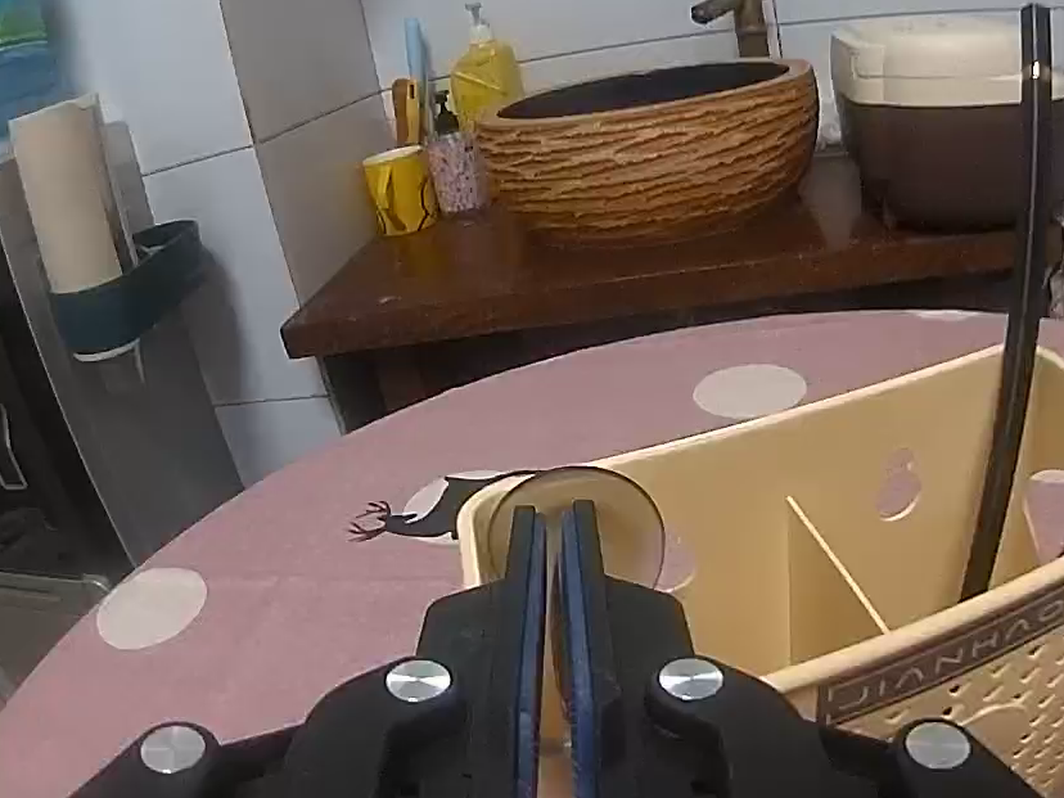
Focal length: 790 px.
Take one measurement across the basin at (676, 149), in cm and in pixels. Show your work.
Real span ≈ 33.8 cm
Opposite edges: (490, 178), (815, 134)
Span in the image = sqrt((815 - 490)^2 + (178 - 134)^2) = 328 px
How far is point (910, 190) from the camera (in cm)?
65.8
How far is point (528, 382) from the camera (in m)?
0.55
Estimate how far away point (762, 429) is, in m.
0.17
